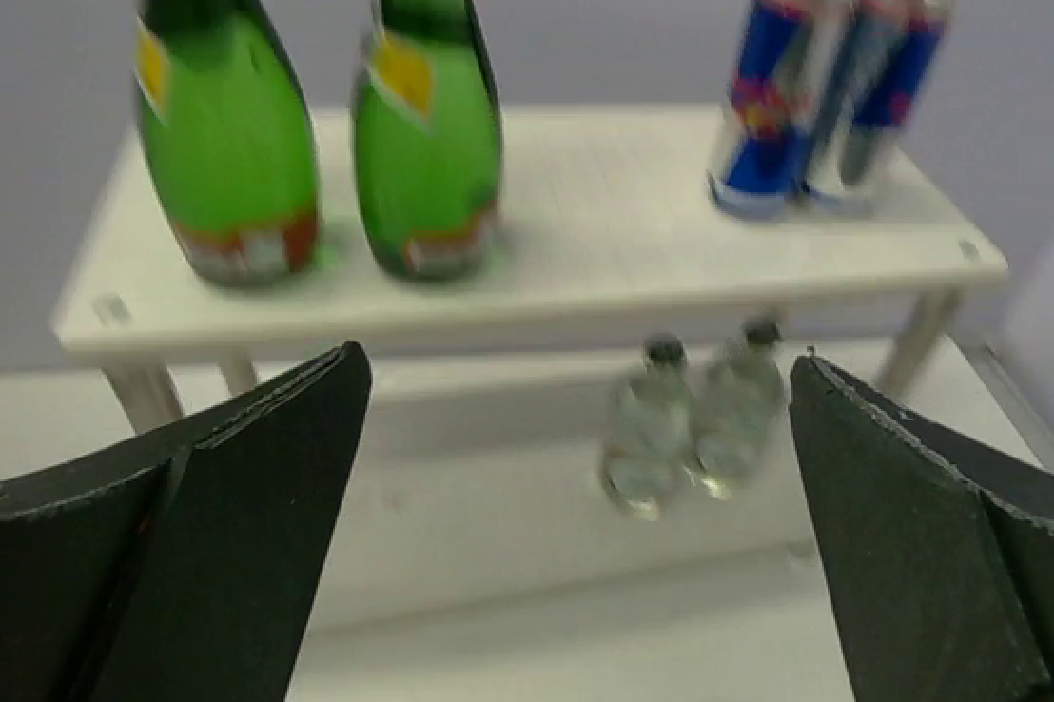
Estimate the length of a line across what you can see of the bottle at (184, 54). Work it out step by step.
Real size ~ 5.4 cm
Endpoints: (135, 67), (275, 32)
Apparent size = sqrt((275 - 135)**2 + (67 - 32)**2) = 144 px
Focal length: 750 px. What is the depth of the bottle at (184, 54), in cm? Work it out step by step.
Distance = focal length * real size / apparent size = 750 * 5.4 / 144 = 28.1 cm
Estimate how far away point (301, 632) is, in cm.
12.0
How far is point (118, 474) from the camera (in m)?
0.083
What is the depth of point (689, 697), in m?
0.563
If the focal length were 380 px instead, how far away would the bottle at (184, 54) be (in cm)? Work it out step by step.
Distance = focal length * real size / apparent size = 380 * 5.4 / 144 = 14.2 cm
